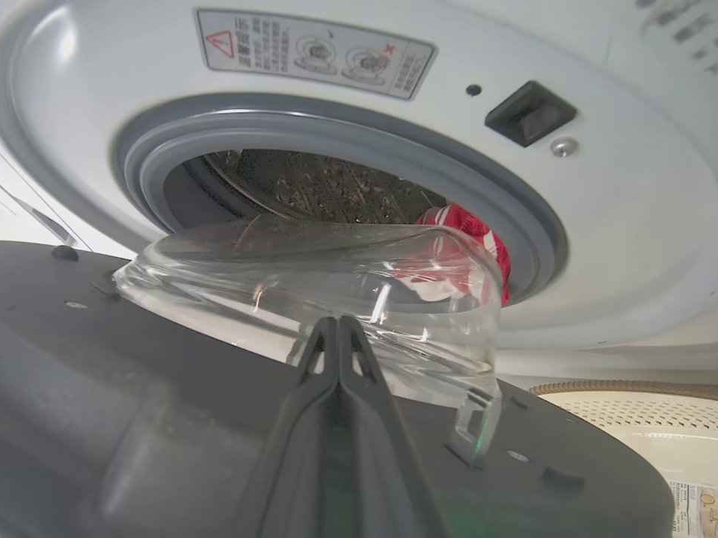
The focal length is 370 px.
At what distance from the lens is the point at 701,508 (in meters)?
0.383

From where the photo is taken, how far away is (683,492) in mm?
399

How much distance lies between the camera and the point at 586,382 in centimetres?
41.9

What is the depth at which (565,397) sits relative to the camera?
1.398 feet

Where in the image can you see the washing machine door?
(35, 388)
